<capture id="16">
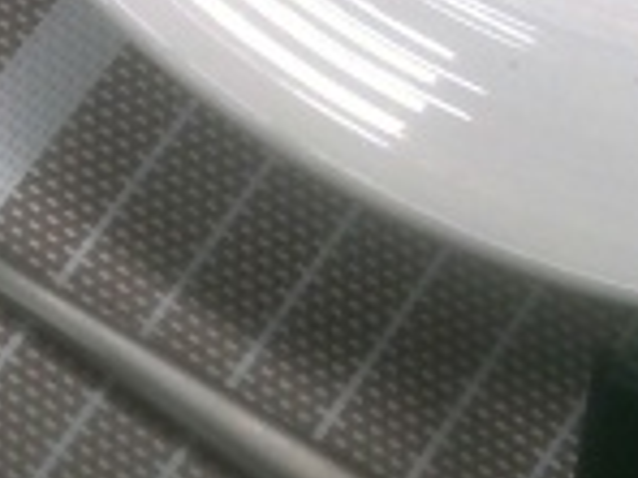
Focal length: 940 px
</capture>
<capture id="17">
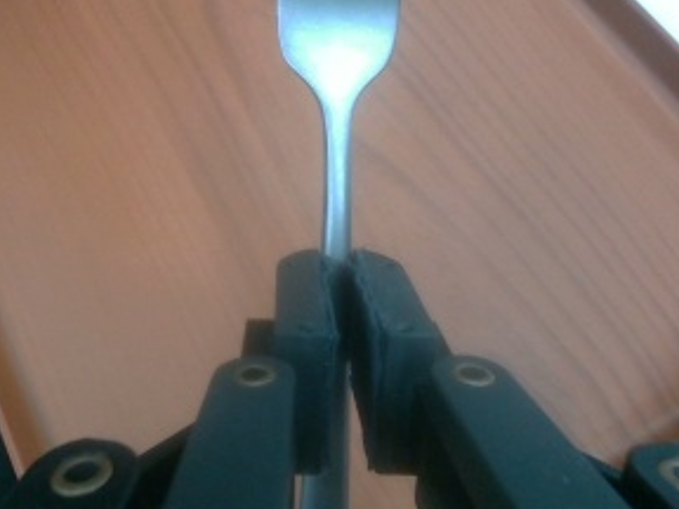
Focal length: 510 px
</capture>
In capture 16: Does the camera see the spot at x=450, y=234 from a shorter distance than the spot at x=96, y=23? yep
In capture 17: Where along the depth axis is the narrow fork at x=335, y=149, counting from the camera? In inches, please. ~4.1 inches
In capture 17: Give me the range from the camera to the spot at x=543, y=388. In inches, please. ~6.8 inches
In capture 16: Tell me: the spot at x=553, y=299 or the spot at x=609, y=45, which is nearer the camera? the spot at x=609, y=45
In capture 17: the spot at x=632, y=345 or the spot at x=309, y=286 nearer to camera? the spot at x=309, y=286
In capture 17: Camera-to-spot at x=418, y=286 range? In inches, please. ~7.2 inches
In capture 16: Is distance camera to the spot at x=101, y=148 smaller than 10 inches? yep
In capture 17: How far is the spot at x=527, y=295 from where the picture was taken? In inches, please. ~7.2 inches
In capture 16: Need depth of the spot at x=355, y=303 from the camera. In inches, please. ~4.8 inches
